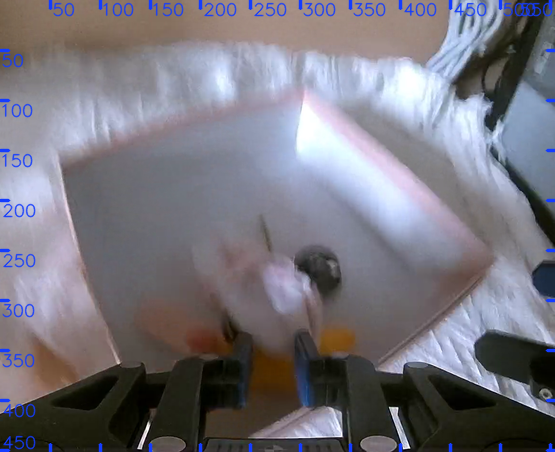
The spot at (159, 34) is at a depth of 0.266 meters.
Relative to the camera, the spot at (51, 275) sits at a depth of 0.222 meters.
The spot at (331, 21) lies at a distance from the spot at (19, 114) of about 0.281 meters.
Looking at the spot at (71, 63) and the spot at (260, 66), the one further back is the spot at (260, 66).
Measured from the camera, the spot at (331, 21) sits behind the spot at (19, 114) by 0.072 meters.
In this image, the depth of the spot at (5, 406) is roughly 0.154 meters.
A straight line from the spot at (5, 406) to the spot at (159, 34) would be 0.309 meters long.
